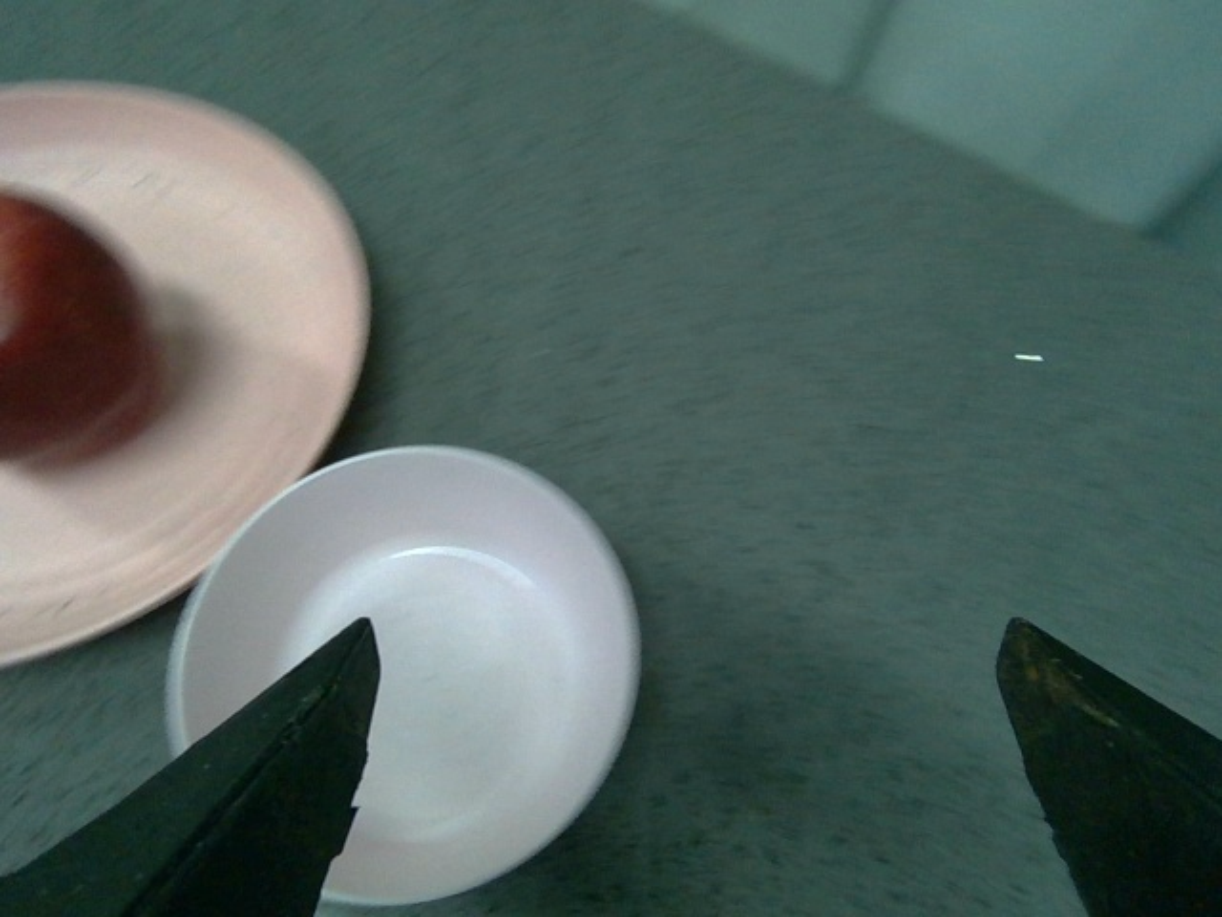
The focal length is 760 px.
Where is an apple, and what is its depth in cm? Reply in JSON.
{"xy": [79, 354], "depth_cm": 21.2}
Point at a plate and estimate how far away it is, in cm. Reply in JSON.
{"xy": [239, 243], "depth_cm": 30.3}
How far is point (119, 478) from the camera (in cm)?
25.9
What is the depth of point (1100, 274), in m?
0.360
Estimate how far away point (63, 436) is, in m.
0.224
